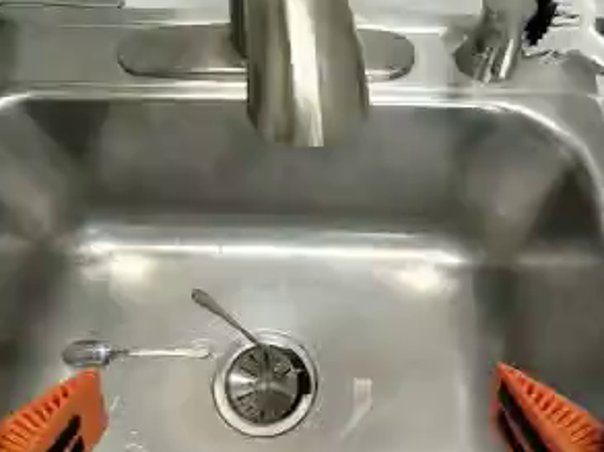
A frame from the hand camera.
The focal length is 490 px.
Depth from the camera, the tap as reference: is the drain farther or closer? Farther
Can you confirm whether the drain is narrower than 4.4cm? True or false? False
